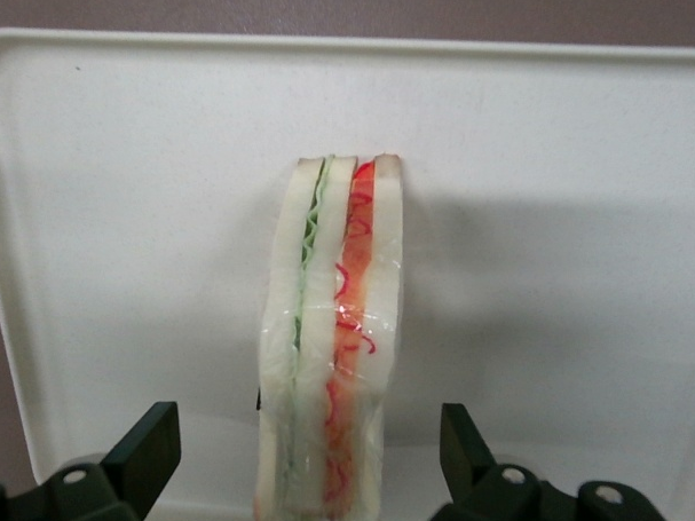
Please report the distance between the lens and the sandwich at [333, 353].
About 5.4 inches.
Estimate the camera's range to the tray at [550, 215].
It's roughly 8.0 inches from the lens.
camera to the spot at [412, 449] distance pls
I'd say 9.6 inches.
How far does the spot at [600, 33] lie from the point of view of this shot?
Estimated at 7.1 inches.
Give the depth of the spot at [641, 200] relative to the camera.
7.8 inches from the camera.
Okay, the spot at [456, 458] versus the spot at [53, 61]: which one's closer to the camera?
The spot at [456, 458] is the nearer one.
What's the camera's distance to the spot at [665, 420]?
9.0 inches, roughly.
